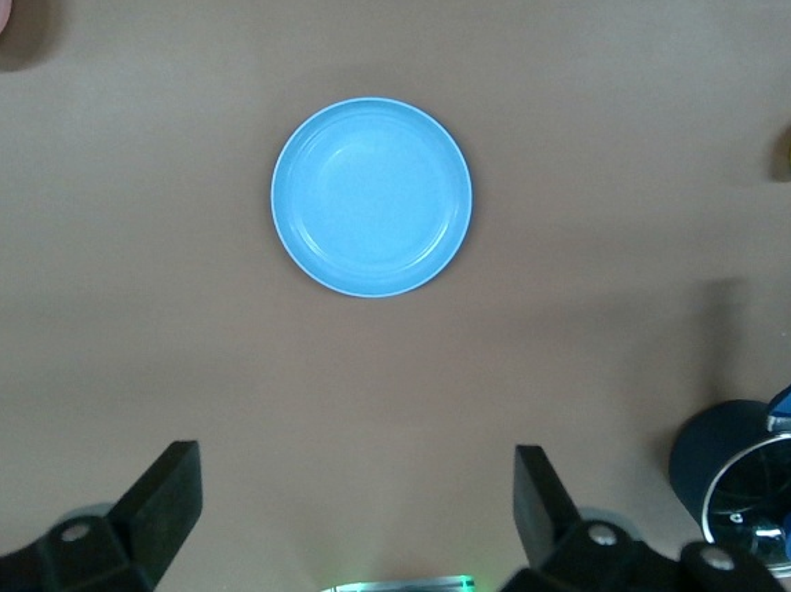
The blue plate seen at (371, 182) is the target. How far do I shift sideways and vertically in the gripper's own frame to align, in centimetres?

left by 1.2 centimetres, up by 9.8 centimetres

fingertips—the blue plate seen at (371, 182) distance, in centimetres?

about 40.7 centimetres

